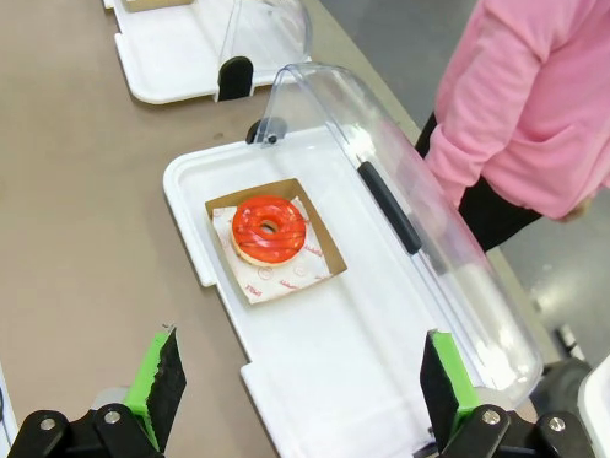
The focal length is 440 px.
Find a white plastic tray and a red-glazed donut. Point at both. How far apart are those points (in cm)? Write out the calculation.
White plastic tray: pixel (334, 350), depth ≈ 49.5 cm
Red-glazed donut: pixel (269, 227), depth ≈ 53.3 cm
Offset across the image ≈ 16.0 cm
Depth offset = 53.3 - 49.5 = 3.8 cm
Straight-line distance = √(offset across the image² + depth offset²) = √(16.0² + 3.8²) = 16.4 cm
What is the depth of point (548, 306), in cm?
177.0
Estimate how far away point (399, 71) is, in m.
2.290
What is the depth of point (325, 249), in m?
0.547
